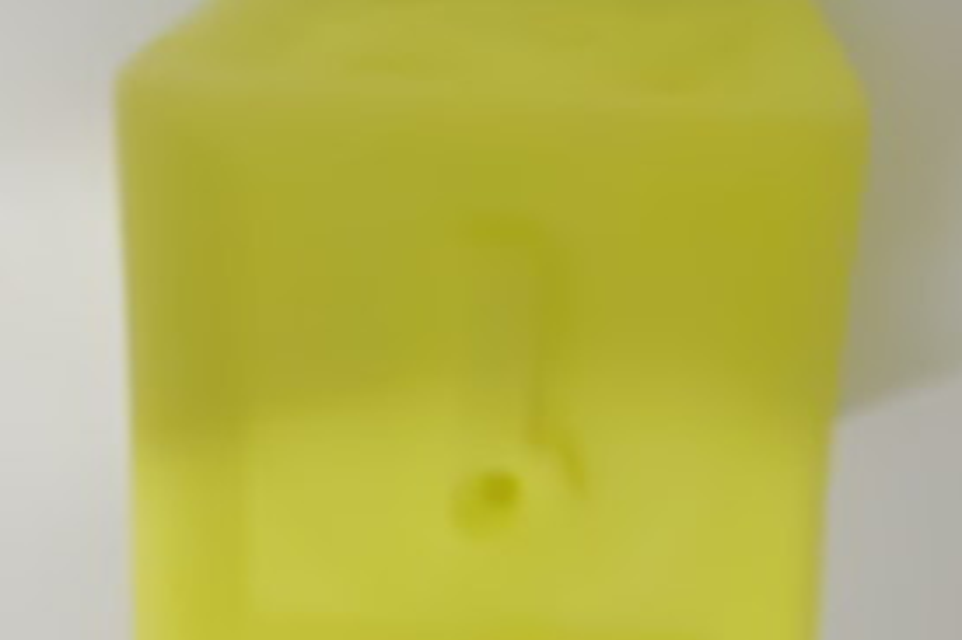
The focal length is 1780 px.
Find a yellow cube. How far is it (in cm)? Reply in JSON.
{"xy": [494, 232], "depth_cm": 13.6}
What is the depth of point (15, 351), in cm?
19.1
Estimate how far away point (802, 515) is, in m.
0.14
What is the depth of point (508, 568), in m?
0.14
